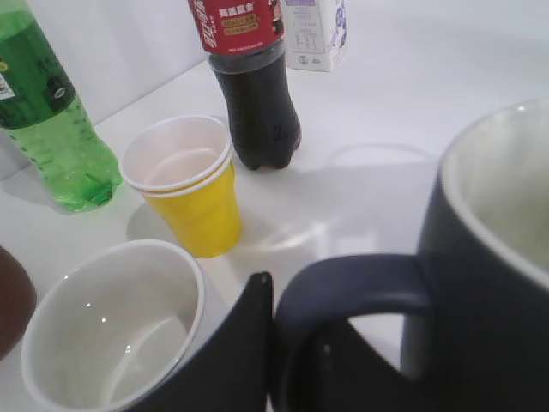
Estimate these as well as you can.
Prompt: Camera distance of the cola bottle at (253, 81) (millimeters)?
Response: 297 mm

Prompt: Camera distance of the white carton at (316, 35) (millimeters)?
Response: 429 mm

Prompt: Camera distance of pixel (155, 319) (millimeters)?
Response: 258 mm

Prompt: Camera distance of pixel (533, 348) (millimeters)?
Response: 61 mm

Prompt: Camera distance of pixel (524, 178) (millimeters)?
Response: 103 mm

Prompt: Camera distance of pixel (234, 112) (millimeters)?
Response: 323 mm

